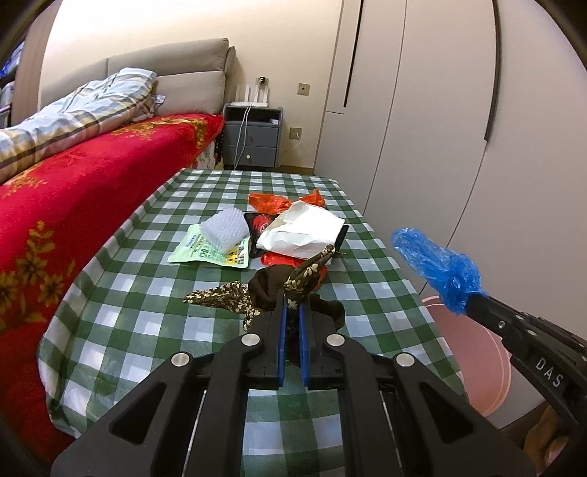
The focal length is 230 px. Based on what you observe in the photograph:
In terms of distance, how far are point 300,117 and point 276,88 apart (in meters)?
0.28

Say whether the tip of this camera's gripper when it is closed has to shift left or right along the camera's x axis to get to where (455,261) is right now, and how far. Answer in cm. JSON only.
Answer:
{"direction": "right", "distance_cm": 11.9}

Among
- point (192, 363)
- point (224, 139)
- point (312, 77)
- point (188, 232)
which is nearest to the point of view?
point (192, 363)

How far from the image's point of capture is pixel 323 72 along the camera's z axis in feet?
4.21

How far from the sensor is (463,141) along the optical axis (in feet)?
1.23

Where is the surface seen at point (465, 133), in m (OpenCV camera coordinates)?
(0.398, -0.245, 0.364)

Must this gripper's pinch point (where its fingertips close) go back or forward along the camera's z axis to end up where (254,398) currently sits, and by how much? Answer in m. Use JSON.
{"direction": "forward", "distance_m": 0.028}

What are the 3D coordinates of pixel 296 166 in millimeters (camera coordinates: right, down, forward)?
(28, -553, 1666)

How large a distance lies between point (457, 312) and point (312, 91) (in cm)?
165.4

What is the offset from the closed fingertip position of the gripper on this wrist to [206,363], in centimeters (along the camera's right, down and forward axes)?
(-3.1, 1.0, -6.3)

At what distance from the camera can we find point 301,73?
127.0 cm

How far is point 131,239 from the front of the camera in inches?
12.09

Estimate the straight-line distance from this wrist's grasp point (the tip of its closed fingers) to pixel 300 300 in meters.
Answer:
0.03

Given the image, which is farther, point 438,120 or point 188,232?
point 438,120

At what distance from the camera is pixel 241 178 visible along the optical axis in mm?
596

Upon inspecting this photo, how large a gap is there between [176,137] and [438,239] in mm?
796

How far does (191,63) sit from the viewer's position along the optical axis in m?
0.93

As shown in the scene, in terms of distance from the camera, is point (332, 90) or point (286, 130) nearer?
point (332, 90)

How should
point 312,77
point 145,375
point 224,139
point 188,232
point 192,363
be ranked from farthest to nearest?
point 312,77
point 224,139
point 188,232
point 145,375
point 192,363

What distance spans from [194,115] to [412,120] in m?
1.04

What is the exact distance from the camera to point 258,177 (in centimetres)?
62.2

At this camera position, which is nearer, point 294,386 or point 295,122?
point 294,386

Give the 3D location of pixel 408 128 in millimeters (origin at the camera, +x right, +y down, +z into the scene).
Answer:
(362, -345, 576)

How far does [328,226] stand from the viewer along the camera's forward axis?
0.884ft

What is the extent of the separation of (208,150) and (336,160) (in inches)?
27.40

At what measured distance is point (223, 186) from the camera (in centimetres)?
53.9

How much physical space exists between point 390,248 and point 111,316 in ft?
2.43
